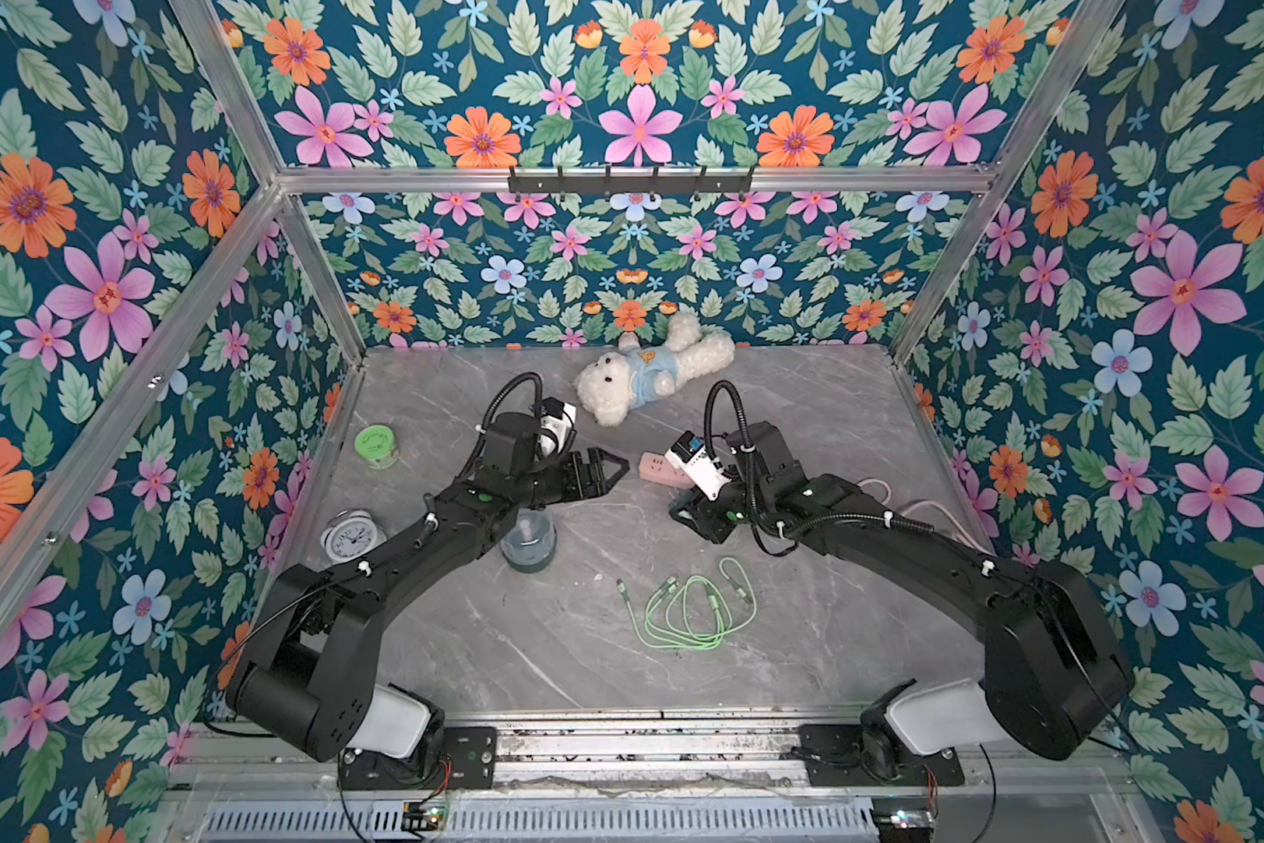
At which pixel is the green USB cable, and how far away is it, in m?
(691, 613), 0.877 m
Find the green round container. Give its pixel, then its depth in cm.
(375, 443), 102.0 cm
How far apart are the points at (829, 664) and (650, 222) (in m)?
0.779
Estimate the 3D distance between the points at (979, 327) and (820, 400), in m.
0.298
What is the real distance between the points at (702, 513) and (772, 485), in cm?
12.1
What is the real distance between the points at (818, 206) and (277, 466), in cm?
105.6
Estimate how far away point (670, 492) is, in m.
1.013
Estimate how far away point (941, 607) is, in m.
0.503
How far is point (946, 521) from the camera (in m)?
0.970
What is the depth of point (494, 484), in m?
0.686
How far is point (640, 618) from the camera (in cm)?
86.9
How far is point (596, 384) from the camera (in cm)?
106.9
